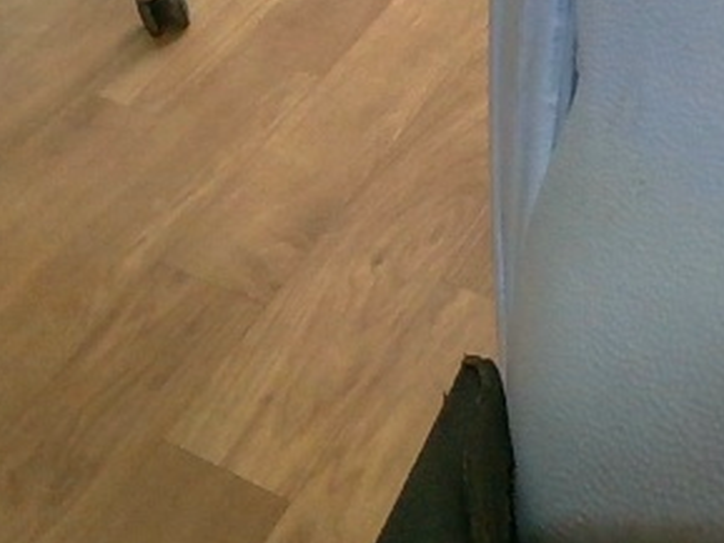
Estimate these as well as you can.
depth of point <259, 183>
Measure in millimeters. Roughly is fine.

832 mm

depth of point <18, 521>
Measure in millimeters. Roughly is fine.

679 mm

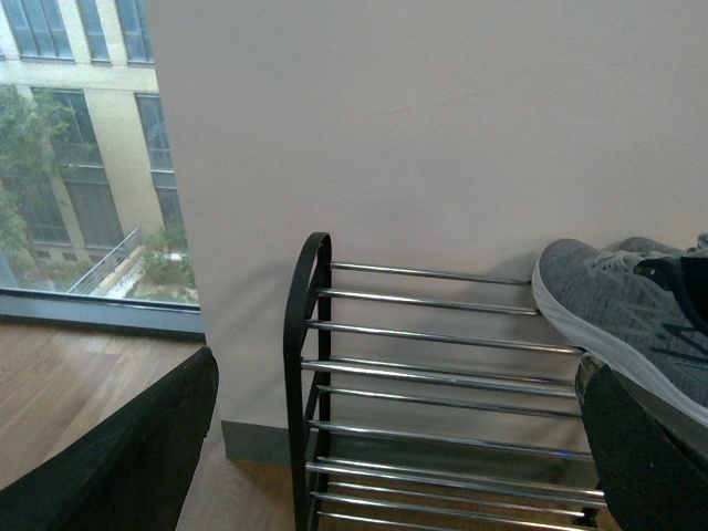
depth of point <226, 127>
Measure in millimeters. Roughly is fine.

525 mm

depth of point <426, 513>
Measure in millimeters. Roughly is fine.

741 mm

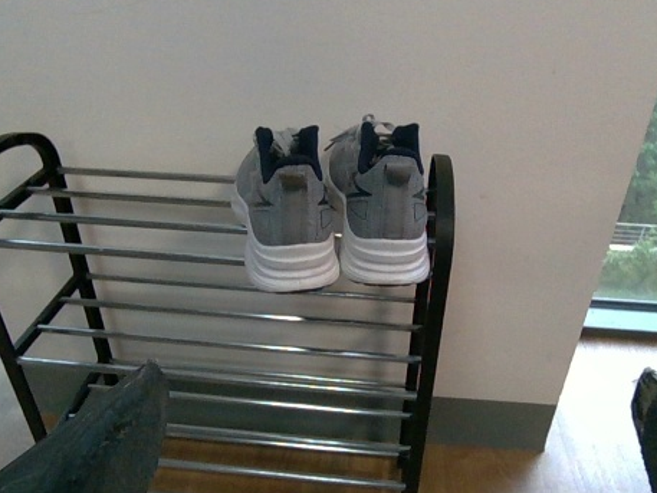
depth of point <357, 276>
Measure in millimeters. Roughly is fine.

515 mm

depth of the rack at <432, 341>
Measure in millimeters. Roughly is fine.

555 mm

